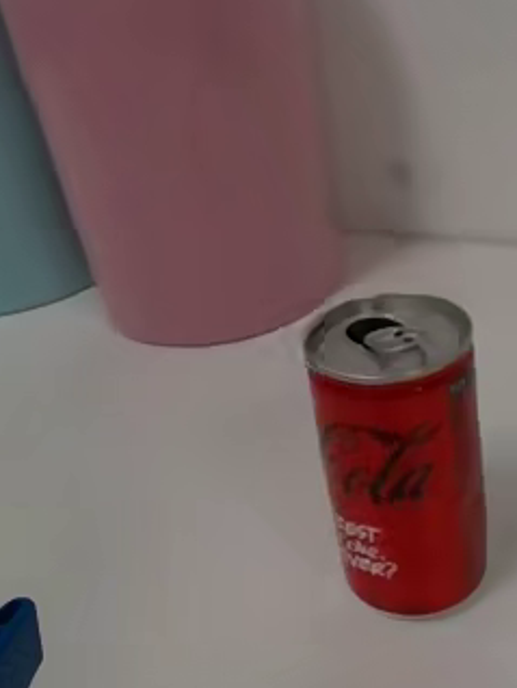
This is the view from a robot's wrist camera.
Looking through the camera, the aluminum can @ <394, 455> is about 25cm away.
The depth of the spot at <14, 16> is 43cm.
Comparing the spot at <161, 583> and the spot at <446, 615>, the smaller distance from the camera belongs to the spot at <446, 615>.
Along the camera's viewing axis, the spot at <234, 576> is 33cm out.
The spot at <500, 593> lies at roughly 29cm from the camera.
Measured point to point, the spot at <407, 611> and the aluminum can @ <394, 455> are 7cm apart.
From where the picture was taken, the spot at <102, 275> is about 50cm away.
